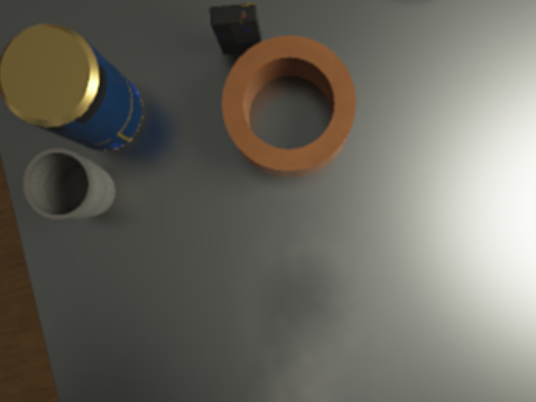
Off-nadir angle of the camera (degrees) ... 6
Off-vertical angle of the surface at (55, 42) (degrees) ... 90
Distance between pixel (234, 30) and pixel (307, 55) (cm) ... 6.3
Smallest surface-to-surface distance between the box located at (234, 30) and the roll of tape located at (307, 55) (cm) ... 0.9
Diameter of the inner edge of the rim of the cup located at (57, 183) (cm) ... 5.1
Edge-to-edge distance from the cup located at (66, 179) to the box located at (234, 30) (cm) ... 14.9
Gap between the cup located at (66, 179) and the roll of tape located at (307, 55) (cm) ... 11.5
